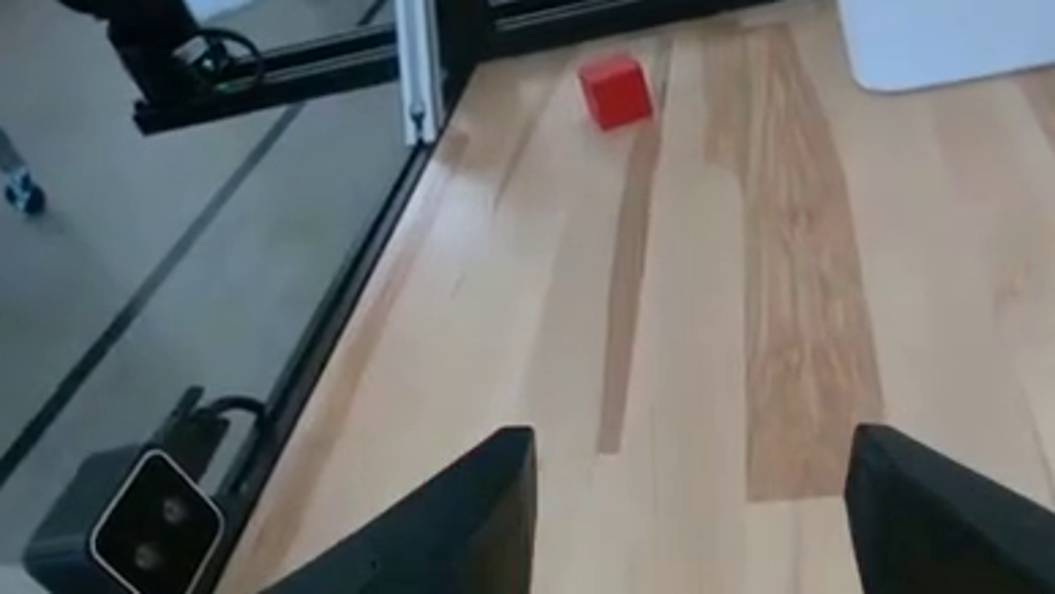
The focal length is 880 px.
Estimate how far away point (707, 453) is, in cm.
30.0
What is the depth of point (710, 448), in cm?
30.2
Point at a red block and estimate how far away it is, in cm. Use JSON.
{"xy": [614, 83], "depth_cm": 49.0}
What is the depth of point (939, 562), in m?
0.080
